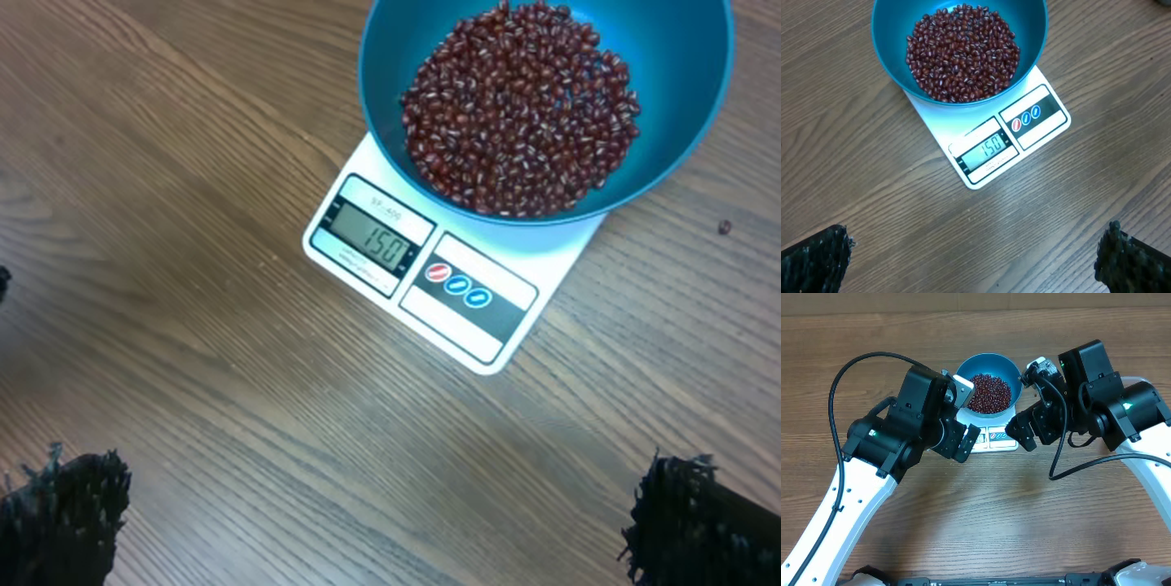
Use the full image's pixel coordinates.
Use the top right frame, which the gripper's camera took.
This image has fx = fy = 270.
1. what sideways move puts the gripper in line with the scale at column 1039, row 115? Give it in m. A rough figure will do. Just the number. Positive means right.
+0.07
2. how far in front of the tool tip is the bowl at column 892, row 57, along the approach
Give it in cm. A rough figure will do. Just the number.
21
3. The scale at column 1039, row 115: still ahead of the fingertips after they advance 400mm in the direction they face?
No.
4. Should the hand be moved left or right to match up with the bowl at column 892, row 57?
left
